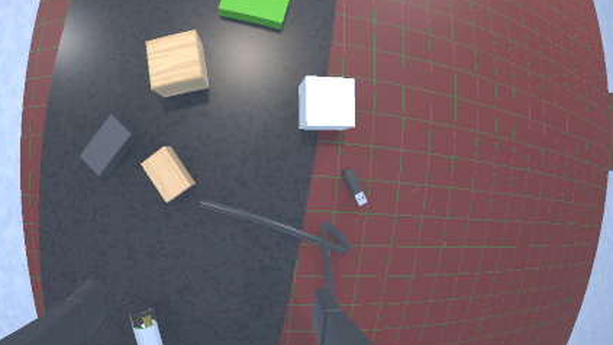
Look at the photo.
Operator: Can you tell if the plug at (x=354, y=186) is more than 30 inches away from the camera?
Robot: No
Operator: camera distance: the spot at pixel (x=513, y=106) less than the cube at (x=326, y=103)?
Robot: No
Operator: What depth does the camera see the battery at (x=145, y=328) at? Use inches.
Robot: 9.6 inches
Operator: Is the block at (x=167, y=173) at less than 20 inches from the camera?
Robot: Yes
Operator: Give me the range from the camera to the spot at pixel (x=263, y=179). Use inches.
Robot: 11.0 inches
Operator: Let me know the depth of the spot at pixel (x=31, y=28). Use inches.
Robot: 34.3 inches
